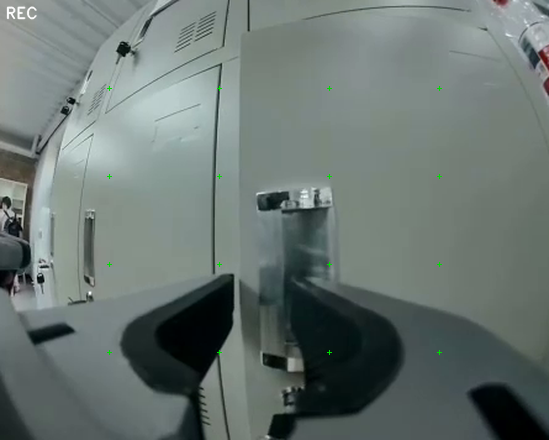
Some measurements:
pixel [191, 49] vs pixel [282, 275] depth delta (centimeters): 5.4
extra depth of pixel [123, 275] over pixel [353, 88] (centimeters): 7.1
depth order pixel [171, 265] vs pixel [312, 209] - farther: pixel [171, 265]
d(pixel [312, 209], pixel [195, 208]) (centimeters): 9.5
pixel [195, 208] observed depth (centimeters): 14.6
